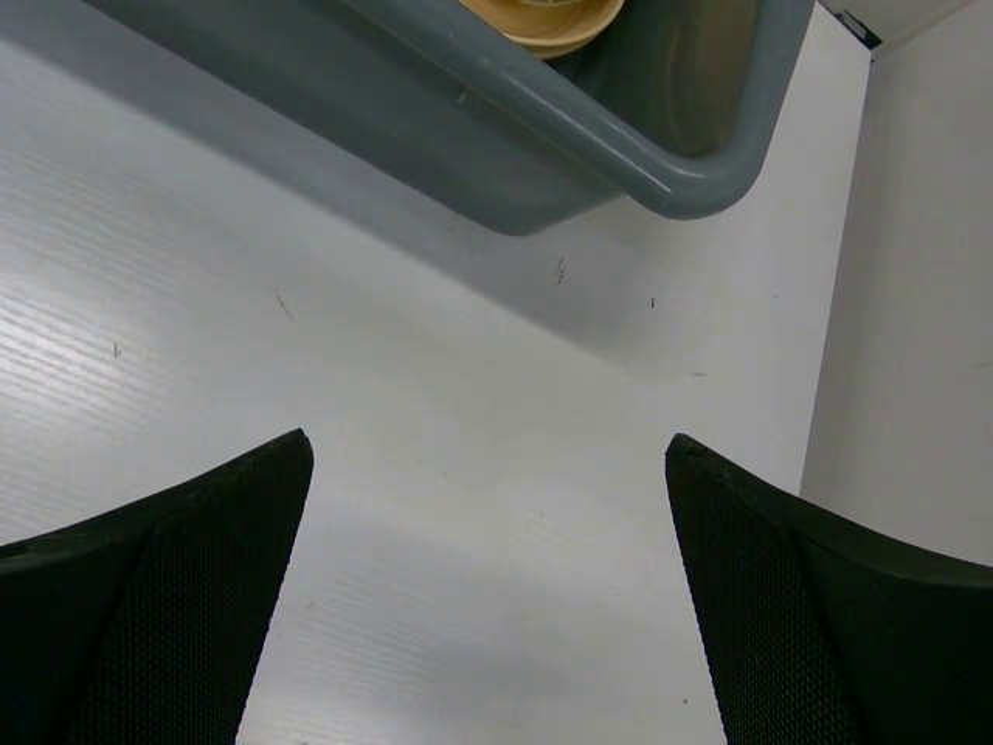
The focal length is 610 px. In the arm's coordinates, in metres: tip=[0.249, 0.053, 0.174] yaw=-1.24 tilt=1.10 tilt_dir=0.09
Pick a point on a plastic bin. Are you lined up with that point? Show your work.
Plastic bin: pixel (660, 115)
Where the gripper would land if lowered straight down: (357, 461)
Offset right in the image ~ 0.128 m
Offset up in the image ~ 0.174 m
Image right, in the arm's axes = (cos(yaw), sin(yaw)) = (cos(-1.24), sin(-1.24)) = (0.325, -0.946)
Image up, in the arm's axes = (-sin(yaw), cos(yaw)) = (0.946, 0.325)
Move = offset right * image right + offset up * image up = 0.128 * (0.325, -0.946) + 0.174 * (0.946, 0.325) = (0.206, -0.065) m
Goal = tip + move = (0.249, 0.053) + (0.206, -0.065) = (0.455, -0.012) m
Distance to move = sqrt(0.206**2 + (-0.065)**2) = 0.216 m
Lined up (within 0.02 m)? 0.216 >= 0.02, so no
